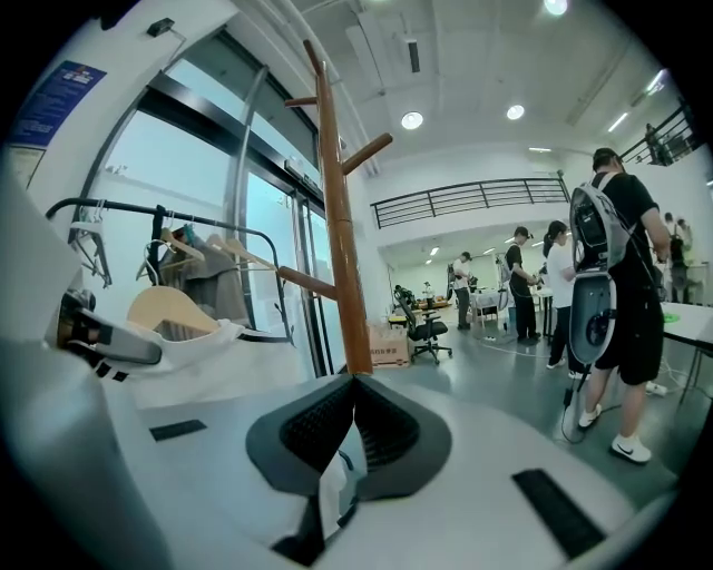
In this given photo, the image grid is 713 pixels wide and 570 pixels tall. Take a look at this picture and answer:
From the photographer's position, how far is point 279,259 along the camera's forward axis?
144.3cm

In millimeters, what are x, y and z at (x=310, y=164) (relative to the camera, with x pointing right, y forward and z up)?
(-789, 2419, 2109)

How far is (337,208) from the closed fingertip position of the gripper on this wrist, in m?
0.179

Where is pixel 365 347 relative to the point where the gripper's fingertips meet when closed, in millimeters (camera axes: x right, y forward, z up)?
(18, 93, -20)

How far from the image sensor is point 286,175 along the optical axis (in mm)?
1548

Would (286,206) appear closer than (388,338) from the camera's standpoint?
Yes

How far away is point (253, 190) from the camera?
119.1 cm

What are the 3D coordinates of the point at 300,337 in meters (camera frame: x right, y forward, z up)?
(-0.555, 1.568, -0.487)

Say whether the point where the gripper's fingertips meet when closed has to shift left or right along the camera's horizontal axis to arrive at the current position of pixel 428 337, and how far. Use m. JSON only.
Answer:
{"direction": "right", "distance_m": 1.099}

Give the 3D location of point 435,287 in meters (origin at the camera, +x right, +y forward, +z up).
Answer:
(2.595, 5.285, 0.017)

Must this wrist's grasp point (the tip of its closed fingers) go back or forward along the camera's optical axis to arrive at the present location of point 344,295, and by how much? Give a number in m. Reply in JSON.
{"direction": "forward", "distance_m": 0.091}

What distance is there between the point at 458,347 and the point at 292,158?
12.166 ft

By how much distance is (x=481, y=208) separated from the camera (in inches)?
143.86

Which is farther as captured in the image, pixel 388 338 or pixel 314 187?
pixel 388 338

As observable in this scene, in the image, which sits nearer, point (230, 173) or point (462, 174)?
point (230, 173)

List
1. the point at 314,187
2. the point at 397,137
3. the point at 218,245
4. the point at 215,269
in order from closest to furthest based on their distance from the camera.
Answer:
the point at 215,269 < the point at 218,245 < the point at 314,187 < the point at 397,137

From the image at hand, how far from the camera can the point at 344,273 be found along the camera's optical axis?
0.651 feet

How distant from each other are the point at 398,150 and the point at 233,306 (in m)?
5.487

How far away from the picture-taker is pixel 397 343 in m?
2.344

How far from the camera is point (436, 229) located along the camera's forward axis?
4029 millimetres

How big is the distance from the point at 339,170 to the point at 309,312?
162.8 cm

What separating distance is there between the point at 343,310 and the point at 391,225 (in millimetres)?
4596

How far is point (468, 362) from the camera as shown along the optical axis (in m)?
2.015

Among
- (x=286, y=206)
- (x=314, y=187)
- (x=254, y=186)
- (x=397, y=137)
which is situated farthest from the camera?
(x=397, y=137)

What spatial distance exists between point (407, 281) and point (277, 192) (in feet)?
15.642

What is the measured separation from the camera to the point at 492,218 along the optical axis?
3557 mm

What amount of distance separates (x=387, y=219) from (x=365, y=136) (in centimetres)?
217.8
